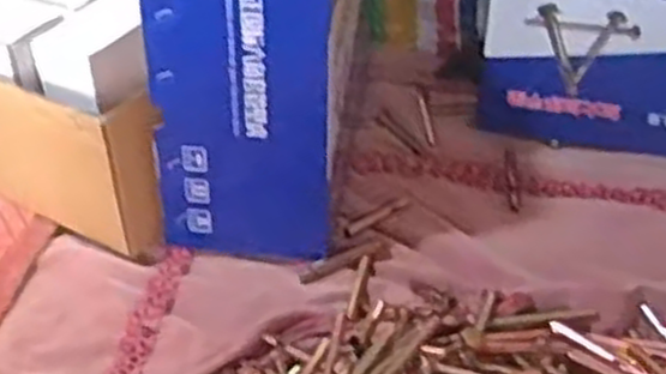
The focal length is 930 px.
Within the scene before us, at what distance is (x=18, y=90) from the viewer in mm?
856

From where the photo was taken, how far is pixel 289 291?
86.7cm

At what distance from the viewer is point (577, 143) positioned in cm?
105.3

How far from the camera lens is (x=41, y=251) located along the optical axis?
0.898 metres

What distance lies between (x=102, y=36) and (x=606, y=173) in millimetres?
530

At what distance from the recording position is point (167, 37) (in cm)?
76.2

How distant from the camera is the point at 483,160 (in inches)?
40.56

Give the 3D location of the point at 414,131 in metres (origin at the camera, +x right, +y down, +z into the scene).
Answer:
(0.092, -0.065, 1.076)

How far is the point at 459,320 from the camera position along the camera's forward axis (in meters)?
0.816

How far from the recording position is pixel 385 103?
1108 millimetres

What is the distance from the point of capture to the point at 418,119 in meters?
1.090

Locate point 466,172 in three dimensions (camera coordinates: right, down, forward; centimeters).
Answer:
(14.1, -1.8, 101.6)

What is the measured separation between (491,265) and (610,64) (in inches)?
10.43

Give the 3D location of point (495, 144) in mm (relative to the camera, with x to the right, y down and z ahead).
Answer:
(179, -49, 1057)

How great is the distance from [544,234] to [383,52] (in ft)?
1.245

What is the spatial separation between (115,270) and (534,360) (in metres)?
0.384

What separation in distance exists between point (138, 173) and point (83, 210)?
88 mm
